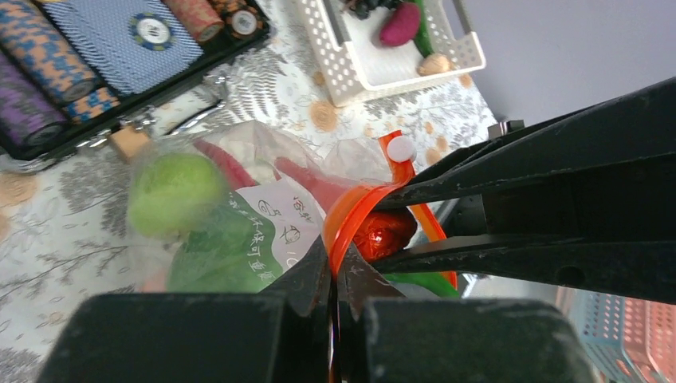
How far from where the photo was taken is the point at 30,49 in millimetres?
273

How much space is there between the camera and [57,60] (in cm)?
27.9

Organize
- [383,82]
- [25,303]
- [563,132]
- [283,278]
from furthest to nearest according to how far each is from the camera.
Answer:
1. [383,82]
2. [25,303]
3. [563,132]
4. [283,278]

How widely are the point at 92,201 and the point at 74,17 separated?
168mm

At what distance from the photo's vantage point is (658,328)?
0.649 meters

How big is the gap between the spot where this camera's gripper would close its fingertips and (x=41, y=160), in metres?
0.270

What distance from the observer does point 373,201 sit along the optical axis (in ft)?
0.434

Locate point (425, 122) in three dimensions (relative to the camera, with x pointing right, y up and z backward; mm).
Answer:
(148, 126, -594)

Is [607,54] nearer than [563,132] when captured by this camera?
No

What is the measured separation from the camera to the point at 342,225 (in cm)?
12.3

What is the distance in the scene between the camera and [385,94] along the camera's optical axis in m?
0.512

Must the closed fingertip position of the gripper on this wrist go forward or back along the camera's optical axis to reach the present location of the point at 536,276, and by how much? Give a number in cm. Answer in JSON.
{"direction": "back", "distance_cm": 2.6}

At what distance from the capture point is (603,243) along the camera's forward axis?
0.112m

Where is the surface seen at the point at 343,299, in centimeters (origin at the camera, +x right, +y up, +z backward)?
(0.1, -2.3, -7.6)

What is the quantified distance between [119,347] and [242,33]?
1.461ft

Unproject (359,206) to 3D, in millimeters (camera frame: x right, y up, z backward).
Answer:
(8, -4, -129)

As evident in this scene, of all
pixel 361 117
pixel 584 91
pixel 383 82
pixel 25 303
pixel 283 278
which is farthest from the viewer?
pixel 584 91

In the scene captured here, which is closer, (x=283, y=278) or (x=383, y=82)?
(x=283, y=278)

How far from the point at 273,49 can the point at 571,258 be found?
430 millimetres

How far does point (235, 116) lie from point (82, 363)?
403mm

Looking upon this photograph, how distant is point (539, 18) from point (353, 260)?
2.264ft

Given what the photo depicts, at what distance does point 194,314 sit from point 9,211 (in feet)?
1.184

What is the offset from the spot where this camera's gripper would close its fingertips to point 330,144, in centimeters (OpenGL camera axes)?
(-1.1, 8.8, -32.5)

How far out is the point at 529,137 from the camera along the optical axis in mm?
122

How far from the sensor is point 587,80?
61.8 centimetres

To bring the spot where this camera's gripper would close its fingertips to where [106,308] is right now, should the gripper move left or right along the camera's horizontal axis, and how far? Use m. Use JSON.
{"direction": "left", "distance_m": 0.021}

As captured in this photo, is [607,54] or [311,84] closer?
[311,84]
